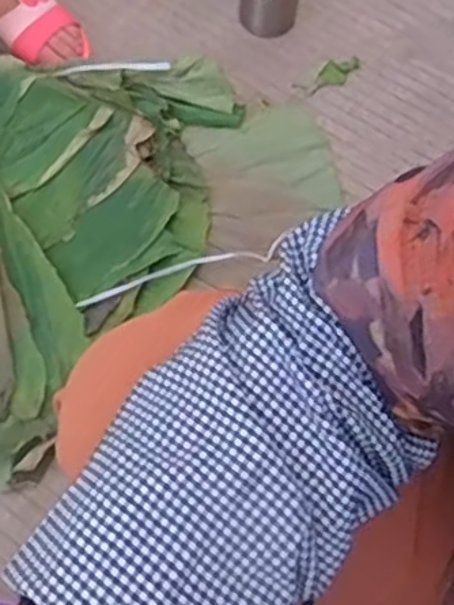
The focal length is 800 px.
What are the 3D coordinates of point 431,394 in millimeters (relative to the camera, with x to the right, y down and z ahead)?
(78, 35, 317)

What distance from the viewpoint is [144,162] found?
1.004 m

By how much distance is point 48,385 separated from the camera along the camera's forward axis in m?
0.881

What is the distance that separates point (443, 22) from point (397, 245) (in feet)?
3.132

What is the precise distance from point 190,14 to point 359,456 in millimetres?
929

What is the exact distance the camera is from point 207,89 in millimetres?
1058

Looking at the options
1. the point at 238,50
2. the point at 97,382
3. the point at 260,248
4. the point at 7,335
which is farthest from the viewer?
the point at 238,50

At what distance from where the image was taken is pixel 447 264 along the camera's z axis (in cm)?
30.5

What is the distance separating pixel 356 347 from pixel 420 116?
828 mm

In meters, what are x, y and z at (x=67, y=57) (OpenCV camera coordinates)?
(-0.217, -0.333, 1.063)

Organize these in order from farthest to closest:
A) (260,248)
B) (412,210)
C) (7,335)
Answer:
(260,248) → (7,335) → (412,210)

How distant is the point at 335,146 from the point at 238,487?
2.557 feet

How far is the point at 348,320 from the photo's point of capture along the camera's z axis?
33.2cm

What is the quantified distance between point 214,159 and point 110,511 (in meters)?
0.744

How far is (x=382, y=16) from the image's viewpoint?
116.4cm

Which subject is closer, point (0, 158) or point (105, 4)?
point (0, 158)

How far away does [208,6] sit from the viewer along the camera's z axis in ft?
3.753

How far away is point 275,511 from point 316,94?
840 millimetres

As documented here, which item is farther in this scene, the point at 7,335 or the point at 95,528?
the point at 7,335

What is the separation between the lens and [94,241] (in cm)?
95.5

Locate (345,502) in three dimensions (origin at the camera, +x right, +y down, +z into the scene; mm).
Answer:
(50, 84, 354)

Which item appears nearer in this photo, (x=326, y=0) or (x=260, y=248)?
(x=260, y=248)

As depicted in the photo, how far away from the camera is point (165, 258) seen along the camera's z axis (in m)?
0.963
